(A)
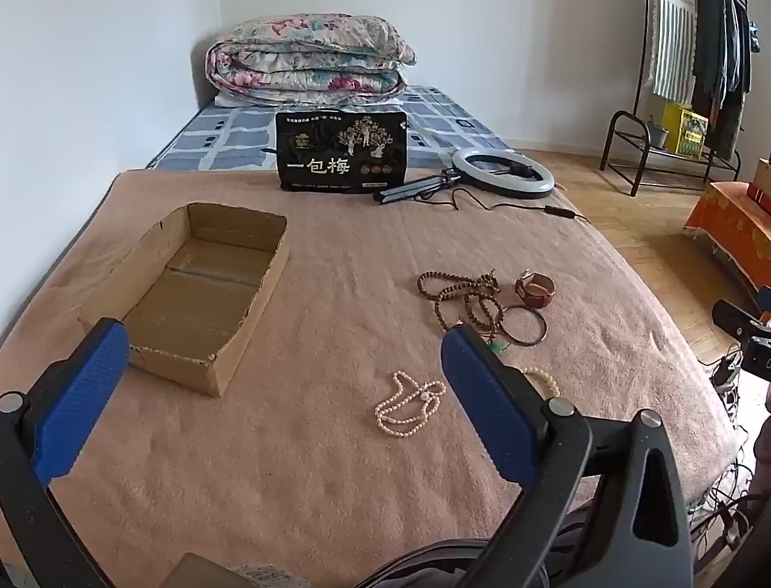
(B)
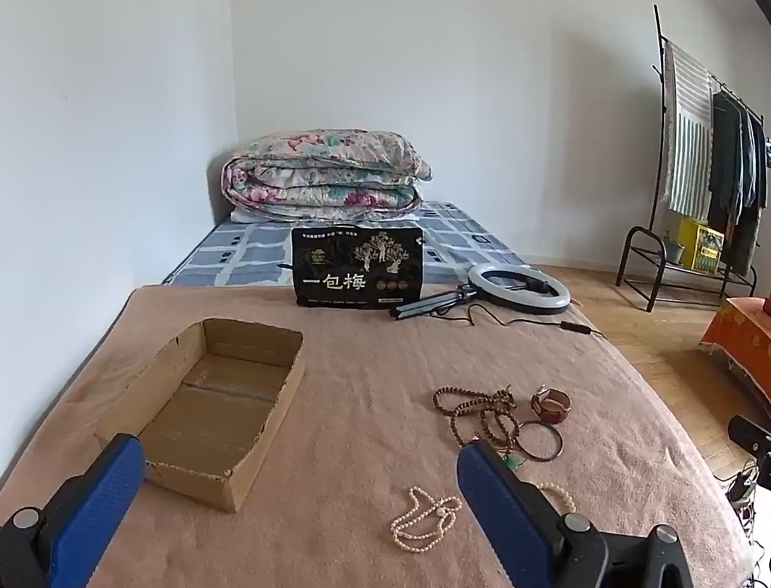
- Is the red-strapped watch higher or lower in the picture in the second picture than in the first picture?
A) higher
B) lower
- B)
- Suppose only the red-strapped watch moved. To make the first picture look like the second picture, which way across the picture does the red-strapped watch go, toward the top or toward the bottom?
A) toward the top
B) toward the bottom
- B)
